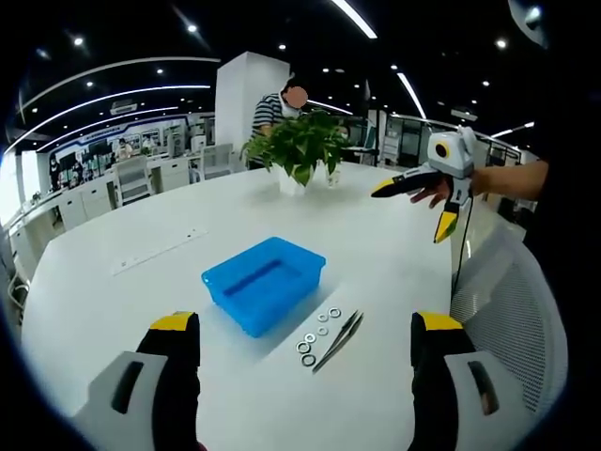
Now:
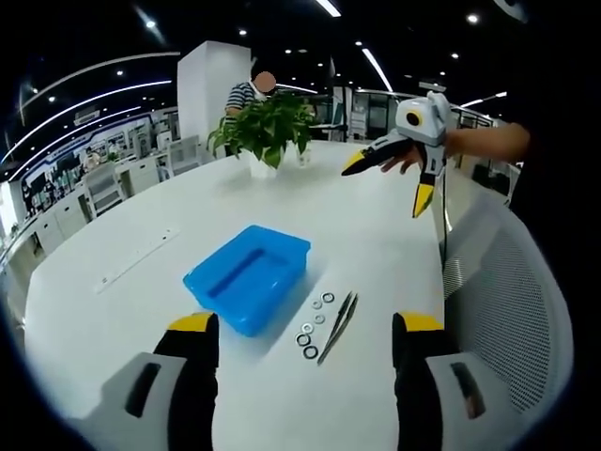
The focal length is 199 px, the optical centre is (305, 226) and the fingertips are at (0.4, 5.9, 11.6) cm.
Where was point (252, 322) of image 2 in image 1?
[258, 324]
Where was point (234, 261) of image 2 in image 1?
[252, 267]
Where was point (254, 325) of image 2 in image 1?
[260, 327]
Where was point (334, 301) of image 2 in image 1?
[340, 316]
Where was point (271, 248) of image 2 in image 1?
[289, 260]
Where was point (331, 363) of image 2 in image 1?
[328, 372]
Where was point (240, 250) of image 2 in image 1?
[259, 257]
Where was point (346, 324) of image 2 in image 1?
[347, 339]
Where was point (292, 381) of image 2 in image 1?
[289, 385]
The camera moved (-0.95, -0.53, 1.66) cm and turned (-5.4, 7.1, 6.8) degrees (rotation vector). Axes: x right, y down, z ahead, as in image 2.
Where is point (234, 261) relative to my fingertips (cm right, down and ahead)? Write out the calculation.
Match in image 1: (252, 267)
Lens distortion: small
Without the rotation = (252, 267) rotated by (5.4, -7.1, -6.8) degrees = (230, 257)
Disparity in x = 230 - 234 = -4 px, too small to triangulate
Depth by eye ≈ 32.0 cm
Right of the camera ≈ -12.0 cm
Down from the camera ≈ 5.9 cm
From the fingertips = (right, down, depth) - fingertips = (-12.0, 5.9, 32.0) - (0.4, 5.9, 11.6) = (-12.4, 0.0, 20.4) cm
Between the fingers? no
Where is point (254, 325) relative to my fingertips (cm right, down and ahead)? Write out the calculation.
Match in image 1: (260, 327)
Lens distortion: significant, but it mostly cancels in the depth
Without the rotation = (260, 327) rotated by (5.4, -7.1, -6.8) degrees = (247, 313)
Disparity in y = 313 - 325 = -12 px
Pixels from centre = 313 - 226 = 87 px
Depth = (focal length * move down - pixels from centre * move ahead) / disparity = (199 * (-0.53) - 87 * 1.66) / (-12) = (-105.47 - 144.42) / (-12) = -249.89 / (-12) = 20.8 cm
Right of the camera ≈ -6.0 cm
Down from the camera ≈ 11.6 cm
From the fingertips = (right, down, depth) - fingertips = (-6.0, 11.6, 20.8) - (0.4, 5.9, 11.6) = (-6.4, 5.7, 9.2) cm
Between the fingers? no
